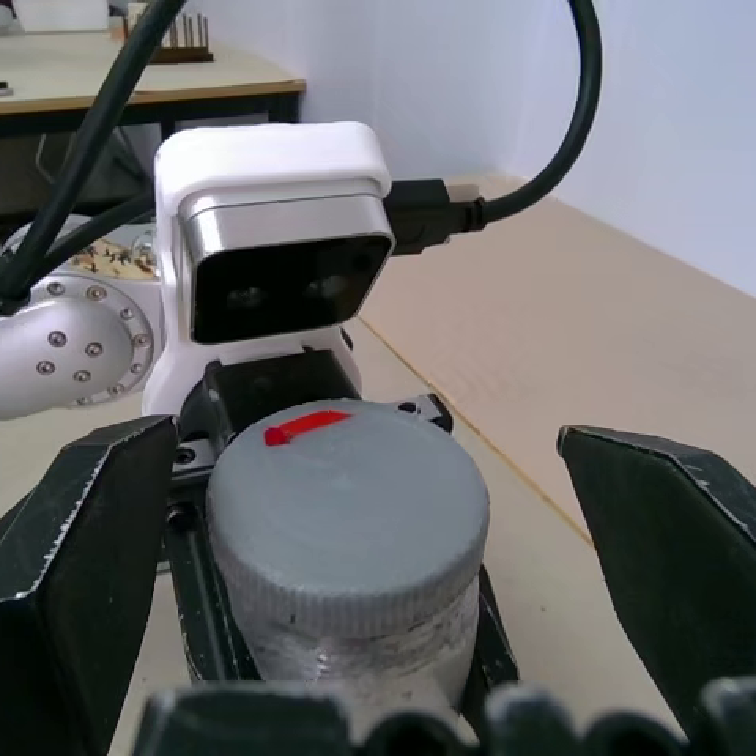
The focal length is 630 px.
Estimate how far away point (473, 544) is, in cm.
9.4
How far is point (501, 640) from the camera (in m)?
0.12
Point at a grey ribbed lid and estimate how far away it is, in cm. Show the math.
Position in the image: (348, 531)
Endpoints: (210, 519), (487, 519)
Apparent size = 487 − 210 = 277 px
Physical size ≈ 4.4 cm
Depth = focal length × physical size ÷ apparent size = 630 × 4.4 ÷ 277 = 10.0 cm
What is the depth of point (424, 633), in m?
0.09
